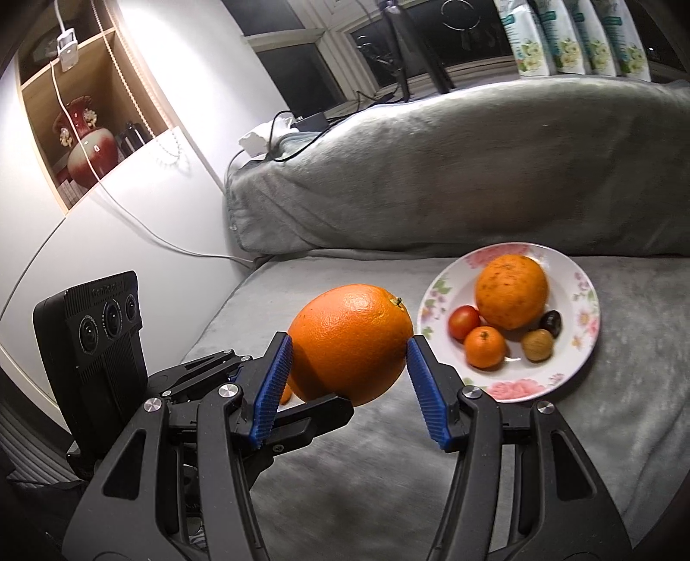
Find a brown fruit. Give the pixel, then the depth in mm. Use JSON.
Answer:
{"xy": [537, 344], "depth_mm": 170}

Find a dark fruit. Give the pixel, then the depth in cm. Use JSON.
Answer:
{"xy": [552, 323], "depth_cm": 17.9}

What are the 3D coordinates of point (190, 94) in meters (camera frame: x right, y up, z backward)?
(-0.357, 0.407, -0.428)

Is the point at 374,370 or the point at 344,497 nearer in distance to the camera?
the point at 374,370

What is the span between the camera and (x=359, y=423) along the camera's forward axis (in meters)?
0.22

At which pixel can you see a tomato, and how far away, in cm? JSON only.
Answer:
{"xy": [463, 322], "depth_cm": 22.3}

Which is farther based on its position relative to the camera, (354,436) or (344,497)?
(354,436)

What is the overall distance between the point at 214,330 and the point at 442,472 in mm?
480

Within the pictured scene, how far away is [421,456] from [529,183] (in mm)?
271

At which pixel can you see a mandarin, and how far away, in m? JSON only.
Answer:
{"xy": [485, 346], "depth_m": 0.189}

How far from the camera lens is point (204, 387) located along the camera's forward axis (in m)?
0.14

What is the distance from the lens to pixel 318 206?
389 mm

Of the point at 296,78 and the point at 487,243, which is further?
the point at 296,78

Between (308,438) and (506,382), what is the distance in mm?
161

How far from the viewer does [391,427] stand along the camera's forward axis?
0.20 m

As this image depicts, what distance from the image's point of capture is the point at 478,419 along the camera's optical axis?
62mm

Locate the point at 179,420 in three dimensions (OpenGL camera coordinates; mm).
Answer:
(-54, -48, -63)

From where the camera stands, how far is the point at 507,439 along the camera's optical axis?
0.197 feet

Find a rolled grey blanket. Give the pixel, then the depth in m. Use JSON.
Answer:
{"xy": [474, 164], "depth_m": 0.229}

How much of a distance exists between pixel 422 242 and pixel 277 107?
1.896 ft

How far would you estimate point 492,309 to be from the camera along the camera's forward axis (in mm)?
197

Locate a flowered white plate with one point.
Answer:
(578, 298)

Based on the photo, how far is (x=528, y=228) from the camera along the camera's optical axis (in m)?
0.25
